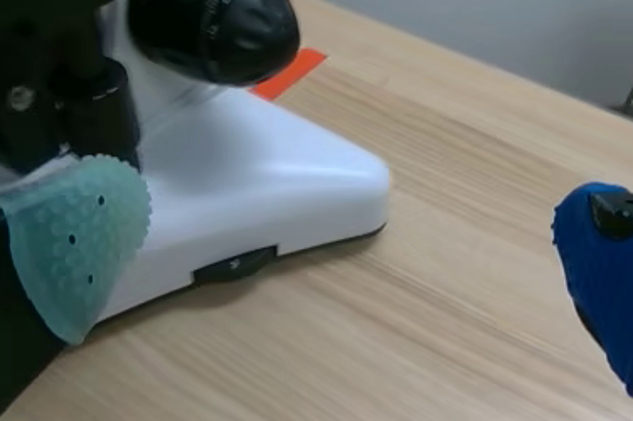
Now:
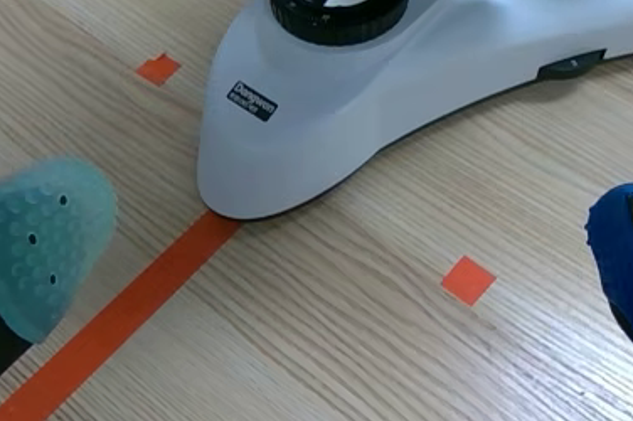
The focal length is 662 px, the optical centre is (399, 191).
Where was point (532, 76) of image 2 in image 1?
[188, 281]
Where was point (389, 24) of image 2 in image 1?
out of view
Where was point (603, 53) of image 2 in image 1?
[275, 249]
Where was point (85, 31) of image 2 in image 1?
out of view
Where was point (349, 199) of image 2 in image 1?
out of view
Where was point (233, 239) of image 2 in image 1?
out of view
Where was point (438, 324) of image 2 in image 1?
out of view
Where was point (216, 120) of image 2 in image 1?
out of view
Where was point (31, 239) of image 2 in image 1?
on the gripper
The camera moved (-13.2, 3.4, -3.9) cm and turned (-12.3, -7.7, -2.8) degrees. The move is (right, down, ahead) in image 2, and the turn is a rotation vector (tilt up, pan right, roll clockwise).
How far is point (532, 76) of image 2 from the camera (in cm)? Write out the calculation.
In image 1: (188, 281)
Lens distortion: small
With the camera's turn undone = (188, 281) rotated by (12.3, 7.7, 2.8) degrees = (283, 130)
Parallax in x = 283 - 532 = -249 px
Pixels from centre = 283 - 399 = -116 px
Depth = (focal length × move right - pixels from centre × move ahead) / parallax = (662 × (-13.2) - (-116) × (-3.9)) / (-249) = (-8738.4 - 452.4) / (-249) = -9190.8 / (-249) = 36.9 cm
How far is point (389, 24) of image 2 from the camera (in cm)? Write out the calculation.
In image 1: out of view, so can't triangulate
Depth ≈ 30.1 cm
